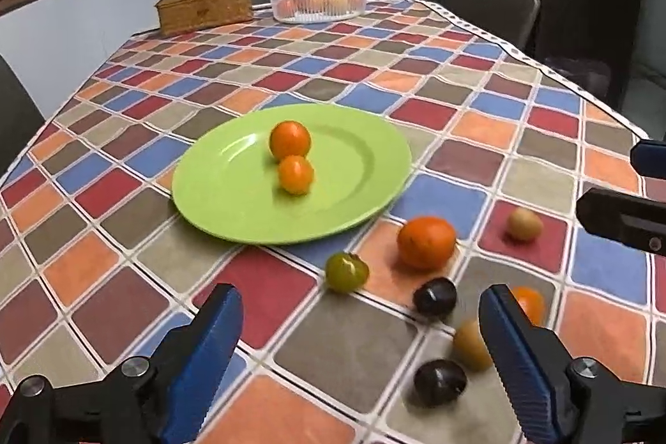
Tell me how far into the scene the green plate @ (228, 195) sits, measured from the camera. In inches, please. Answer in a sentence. The range from the camera to the green plate @ (228, 195) is 13 inches.
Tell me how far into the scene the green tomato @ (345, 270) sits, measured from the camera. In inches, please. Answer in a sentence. The range from the camera to the green tomato @ (345, 270) is 10 inches.
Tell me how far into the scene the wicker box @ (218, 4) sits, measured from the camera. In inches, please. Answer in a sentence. The range from the camera to the wicker box @ (218, 4) is 35 inches.
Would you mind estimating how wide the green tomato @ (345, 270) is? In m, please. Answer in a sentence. The real-world width of the green tomato @ (345, 270) is close to 0.03 meters.
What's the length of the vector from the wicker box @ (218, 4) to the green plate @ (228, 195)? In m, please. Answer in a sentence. The distance of the wicker box @ (218, 4) from the green plate @ (228, 195) is about 0.77 meters.
